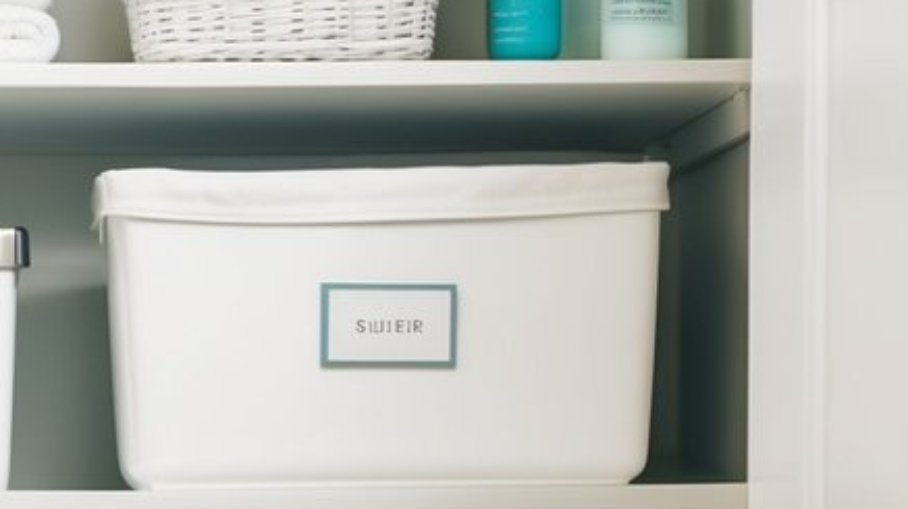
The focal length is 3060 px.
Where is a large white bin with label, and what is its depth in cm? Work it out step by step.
Position in the image: (383, 325)
Edges: (111, 325), (651, 314)
Apparent size = sqrt((651 - 111)^2 + (325 - 314)^2) = 540 px
Real size: about 35.2 cm
Distance from the camera = focal length * real size / apparent size = 3060 * 35.2 / 540 = 199.5 cm
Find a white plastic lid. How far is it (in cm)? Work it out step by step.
Position in the image: (381, 196)
Edges: (92, 200), (663, 185)
Apparent size = sqrt((663 - 92)^2 + (200 - 185)^2) = 571 px
Real size: about 37.1 cm
Distance from the camera = focal length * real size / apparent size = 3060 * 37.1 / 571 = 198.8 cm
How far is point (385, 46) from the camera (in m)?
2.02
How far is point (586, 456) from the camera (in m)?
2.00
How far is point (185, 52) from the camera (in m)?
2.01
